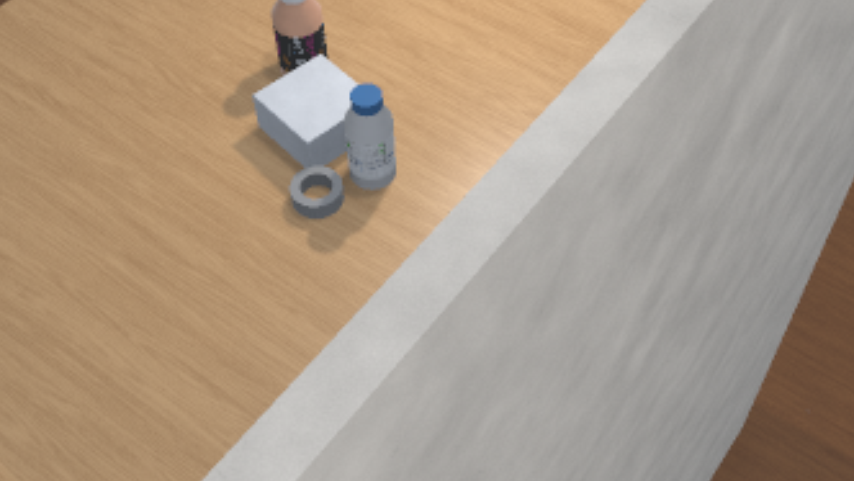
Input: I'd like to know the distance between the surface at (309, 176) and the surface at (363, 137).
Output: 0.083 m
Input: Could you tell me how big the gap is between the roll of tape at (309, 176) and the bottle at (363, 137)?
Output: 0.014 m
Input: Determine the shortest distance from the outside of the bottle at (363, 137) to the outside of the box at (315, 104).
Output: 0.015 m
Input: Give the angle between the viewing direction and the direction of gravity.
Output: 36 degrees
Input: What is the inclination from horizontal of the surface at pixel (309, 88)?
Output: 0 degrees
